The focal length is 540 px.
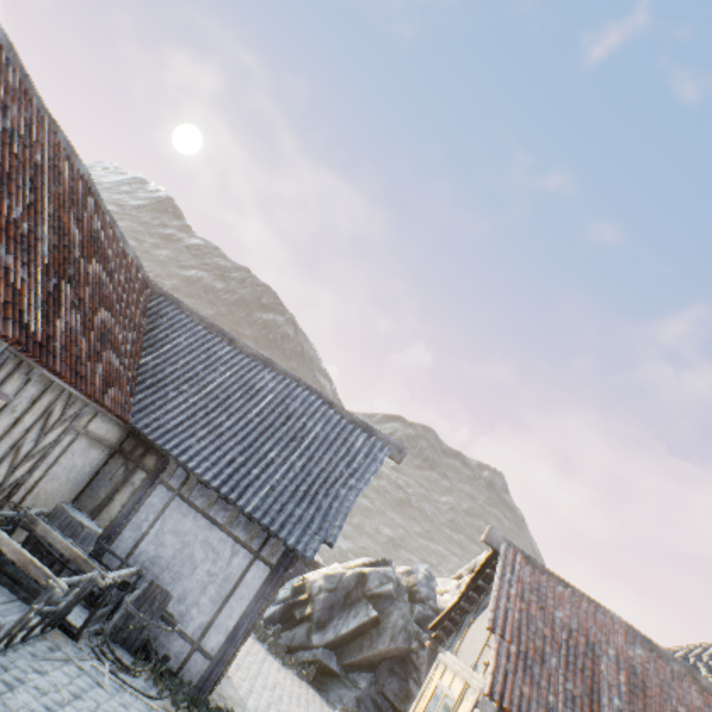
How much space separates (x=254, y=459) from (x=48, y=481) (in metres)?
3.66

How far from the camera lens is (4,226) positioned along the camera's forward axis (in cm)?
616

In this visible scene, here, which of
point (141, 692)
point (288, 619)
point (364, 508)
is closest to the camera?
point (141, 692)

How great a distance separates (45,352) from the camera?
683 centimetres

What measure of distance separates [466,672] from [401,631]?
7300mm

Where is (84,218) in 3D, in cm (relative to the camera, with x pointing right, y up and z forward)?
(-485, 245, 917)

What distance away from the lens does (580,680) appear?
11.2 meters

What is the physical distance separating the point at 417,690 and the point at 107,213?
1619cm

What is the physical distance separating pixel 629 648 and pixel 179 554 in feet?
31.7

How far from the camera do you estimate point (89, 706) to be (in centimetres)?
705

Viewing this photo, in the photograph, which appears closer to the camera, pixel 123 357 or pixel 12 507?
pixel 12 507

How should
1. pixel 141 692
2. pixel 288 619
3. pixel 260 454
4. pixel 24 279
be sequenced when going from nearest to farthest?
pixel 24 279, pixel 141 692, pixel 260 454, pixel 288 619

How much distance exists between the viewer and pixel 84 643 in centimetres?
856

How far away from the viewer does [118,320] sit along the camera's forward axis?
10.4 meters

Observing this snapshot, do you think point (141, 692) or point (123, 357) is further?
point (123, 357)

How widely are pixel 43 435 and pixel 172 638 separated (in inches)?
177

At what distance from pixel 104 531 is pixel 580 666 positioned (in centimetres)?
965

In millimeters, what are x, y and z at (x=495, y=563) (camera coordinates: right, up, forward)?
(3193, -4801, 13407)

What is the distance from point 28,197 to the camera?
6.96 metres

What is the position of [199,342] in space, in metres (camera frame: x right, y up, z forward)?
(-3.84, 0.36, 12.96)

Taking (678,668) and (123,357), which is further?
(678,668)

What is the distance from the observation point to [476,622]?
13.1 metres

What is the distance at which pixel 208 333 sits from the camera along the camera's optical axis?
1332 centimetres
